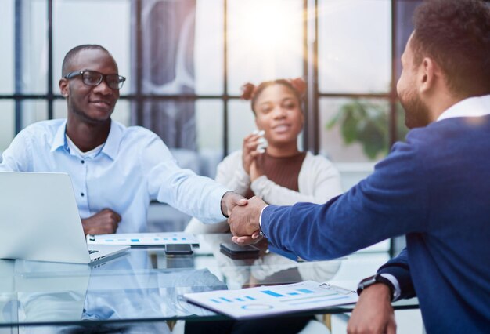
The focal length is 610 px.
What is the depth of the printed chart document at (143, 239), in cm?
211.1
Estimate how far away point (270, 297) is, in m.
1.288
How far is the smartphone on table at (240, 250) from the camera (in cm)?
190.1
